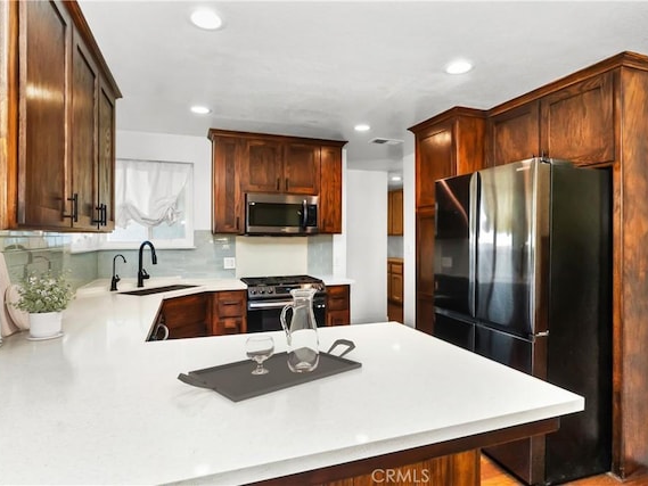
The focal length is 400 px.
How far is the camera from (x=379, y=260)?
5.87m

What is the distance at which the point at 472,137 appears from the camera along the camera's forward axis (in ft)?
10.3

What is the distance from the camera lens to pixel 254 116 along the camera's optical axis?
3.27 meters

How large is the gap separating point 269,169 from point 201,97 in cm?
113

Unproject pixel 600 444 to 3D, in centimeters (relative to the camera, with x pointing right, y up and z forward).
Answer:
(155, -113, 225)

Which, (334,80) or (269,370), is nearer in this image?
(269,370)

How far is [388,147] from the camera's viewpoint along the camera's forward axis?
436cm

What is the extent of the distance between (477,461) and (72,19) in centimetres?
213

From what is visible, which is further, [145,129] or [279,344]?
[145,129]

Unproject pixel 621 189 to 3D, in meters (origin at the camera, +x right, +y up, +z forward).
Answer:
(1.61, 0.29, 2.17)

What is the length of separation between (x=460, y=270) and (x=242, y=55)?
187cm

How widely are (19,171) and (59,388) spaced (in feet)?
1.95

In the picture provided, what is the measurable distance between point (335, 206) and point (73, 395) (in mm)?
3275

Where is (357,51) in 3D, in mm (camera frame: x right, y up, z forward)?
(174, 1011, 2122)

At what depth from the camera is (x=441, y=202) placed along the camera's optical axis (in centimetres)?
289

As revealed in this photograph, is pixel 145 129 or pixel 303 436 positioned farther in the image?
pixel 145 129

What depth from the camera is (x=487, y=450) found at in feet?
8.02

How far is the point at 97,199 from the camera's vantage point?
2.02m

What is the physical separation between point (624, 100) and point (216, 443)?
2.56m

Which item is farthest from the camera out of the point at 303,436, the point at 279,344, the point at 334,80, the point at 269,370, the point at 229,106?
the point at 229,106

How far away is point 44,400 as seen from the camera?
3.36ft

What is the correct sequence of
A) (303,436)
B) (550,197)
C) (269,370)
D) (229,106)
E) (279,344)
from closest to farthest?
(303,436) → (269,370) → (279,344) → (550,197) → (229,106)

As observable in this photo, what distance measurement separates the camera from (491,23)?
184cm
